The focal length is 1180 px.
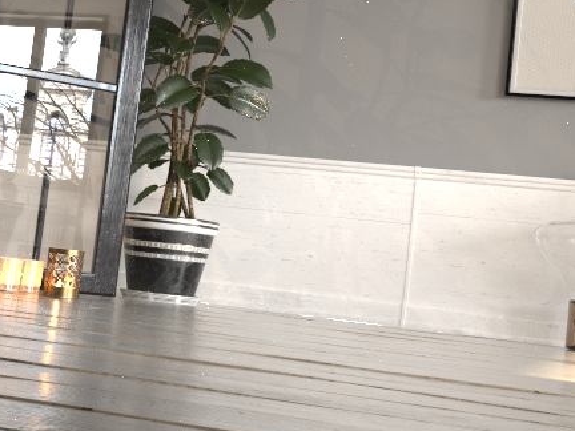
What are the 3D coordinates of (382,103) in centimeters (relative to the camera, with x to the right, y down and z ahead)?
(36, -43, 448)

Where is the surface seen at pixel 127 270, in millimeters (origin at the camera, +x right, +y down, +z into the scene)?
(-561, 192, 4134)

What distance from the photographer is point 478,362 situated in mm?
2571

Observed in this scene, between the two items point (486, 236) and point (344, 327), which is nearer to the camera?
point (344, 327)

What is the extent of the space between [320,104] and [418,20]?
496 mm

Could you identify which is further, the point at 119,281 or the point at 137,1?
the point at 119,281

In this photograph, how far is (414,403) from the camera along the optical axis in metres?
1.45

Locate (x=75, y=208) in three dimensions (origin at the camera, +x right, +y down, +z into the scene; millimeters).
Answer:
(-655, -24, 3634)

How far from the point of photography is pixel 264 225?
4573 millimetres

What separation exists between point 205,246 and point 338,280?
61 cm

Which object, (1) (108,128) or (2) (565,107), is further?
(2) (565,107)

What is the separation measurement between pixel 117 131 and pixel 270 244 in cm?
106

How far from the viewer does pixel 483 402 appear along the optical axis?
1.57m

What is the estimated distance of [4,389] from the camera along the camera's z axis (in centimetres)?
112

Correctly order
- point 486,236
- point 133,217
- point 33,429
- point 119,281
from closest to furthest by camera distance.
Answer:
1. point 33,429
2. point 133,217
3. point 486,236
4. point 119,281

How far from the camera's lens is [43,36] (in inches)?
141

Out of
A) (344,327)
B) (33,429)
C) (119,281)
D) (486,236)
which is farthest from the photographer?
(119,281)

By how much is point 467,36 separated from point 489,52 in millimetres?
103

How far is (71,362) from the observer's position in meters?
1.47

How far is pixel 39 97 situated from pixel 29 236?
0.42 metres

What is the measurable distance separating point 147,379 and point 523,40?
3247mm

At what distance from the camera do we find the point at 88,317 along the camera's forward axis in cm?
255

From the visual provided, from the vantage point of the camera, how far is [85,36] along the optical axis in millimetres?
3644
